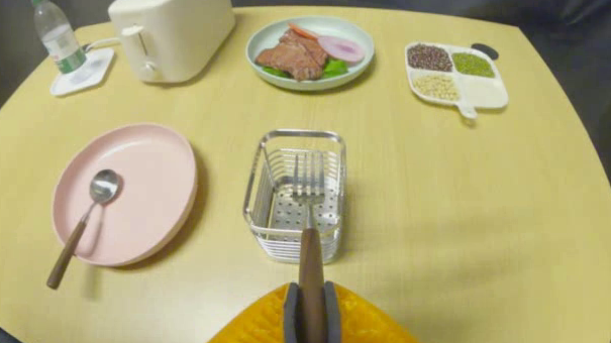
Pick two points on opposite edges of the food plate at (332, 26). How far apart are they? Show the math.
Physical size ≈ 21.4 cm
Edges: (246, 53), (374, 53)
Apparent size = 374 - 246 = 128 px
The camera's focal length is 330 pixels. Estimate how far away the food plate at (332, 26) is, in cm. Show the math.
Depth = focal length · physical size / apparent size = 330 · 21.4 / 128 = 55.2 cm
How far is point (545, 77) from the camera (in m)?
0.516
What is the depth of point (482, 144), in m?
0.412
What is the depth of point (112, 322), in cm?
26.8
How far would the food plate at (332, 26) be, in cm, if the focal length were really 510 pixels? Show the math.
Depth = focal length · physical size / apparent size = 510 · 21.4 / 128 = 85.3 cm
